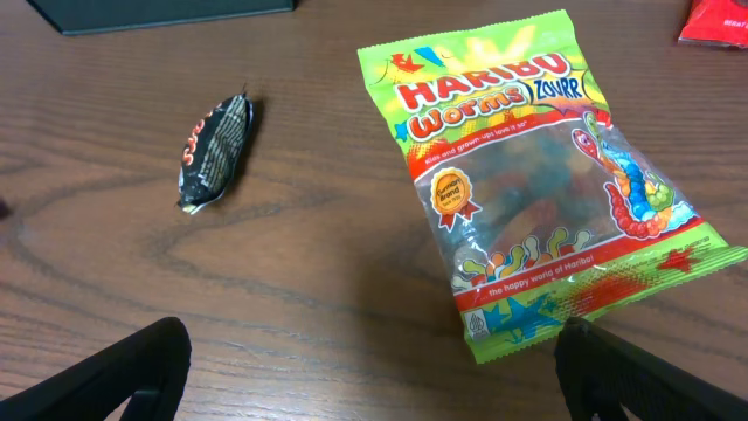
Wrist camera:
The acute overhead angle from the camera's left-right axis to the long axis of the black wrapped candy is 77°.
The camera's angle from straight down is 22°.
